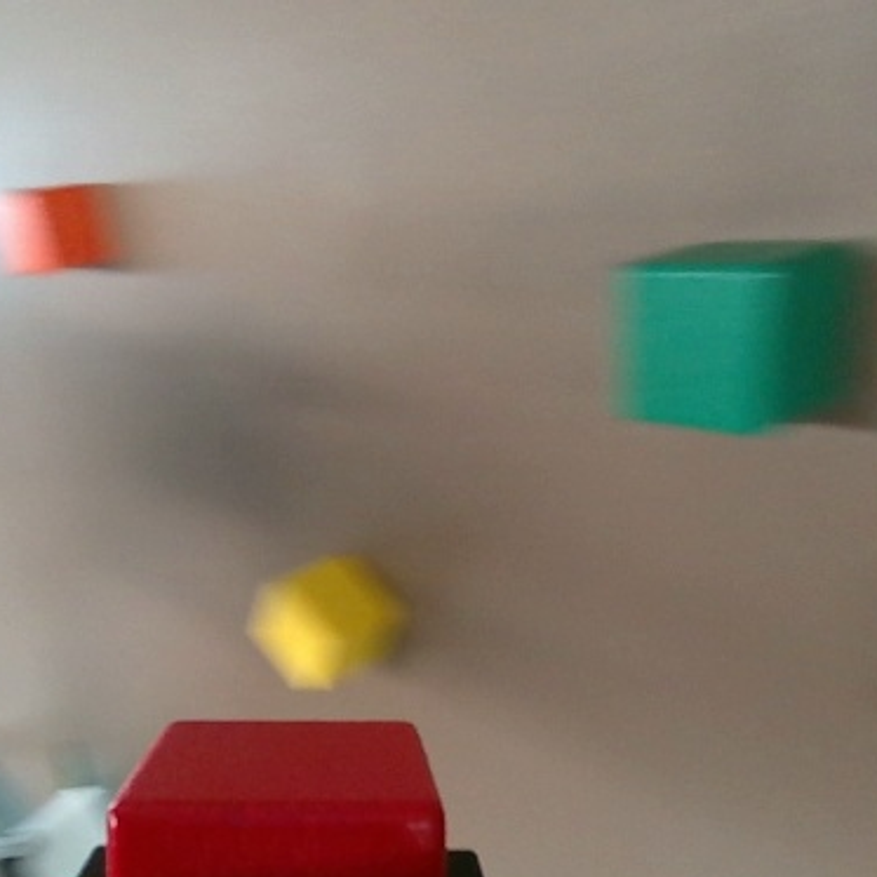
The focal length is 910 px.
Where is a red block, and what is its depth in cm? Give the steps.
Location: (50, 229)
Opposite edges: (49, 189), (58, 269)
Size in pixels = sqrt((58 - 49)^2 + (269 - 189)^2) = 81 px
True size ≈ 4.8 cm
Depth = focal length * true size / size in pixels = 910 * 4.8 / 81 = 53.9 cm
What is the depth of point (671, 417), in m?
0.278
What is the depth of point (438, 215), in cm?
38.6
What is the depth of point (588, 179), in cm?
32.7
